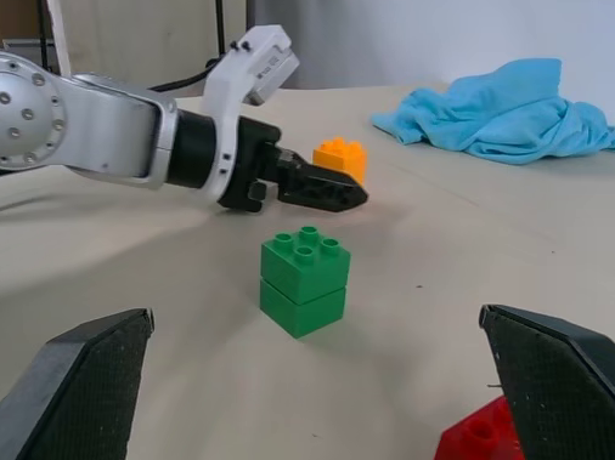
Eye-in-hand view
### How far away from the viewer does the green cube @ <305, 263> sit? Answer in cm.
Roughly 22.4 cm.

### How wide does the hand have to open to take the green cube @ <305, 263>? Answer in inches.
I'd put it at 1.8 in.

